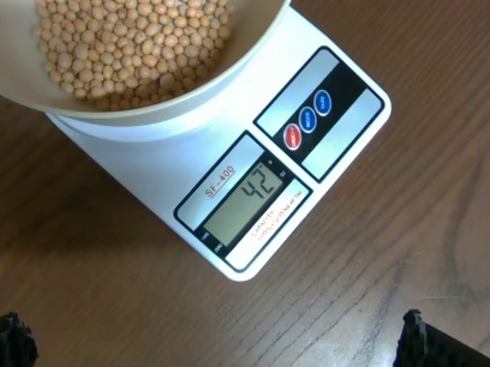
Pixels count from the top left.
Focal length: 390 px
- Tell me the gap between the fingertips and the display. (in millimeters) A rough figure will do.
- 152 millimetres.
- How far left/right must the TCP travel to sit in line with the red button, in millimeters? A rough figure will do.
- 45 millimetres right.
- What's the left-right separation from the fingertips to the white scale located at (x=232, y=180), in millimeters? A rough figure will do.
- 8 millimetres right.
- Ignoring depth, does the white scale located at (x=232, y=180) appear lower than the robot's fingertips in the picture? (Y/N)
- N.
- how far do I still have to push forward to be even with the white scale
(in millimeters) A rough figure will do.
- 149 millimetres.
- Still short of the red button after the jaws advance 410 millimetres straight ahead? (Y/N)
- N.
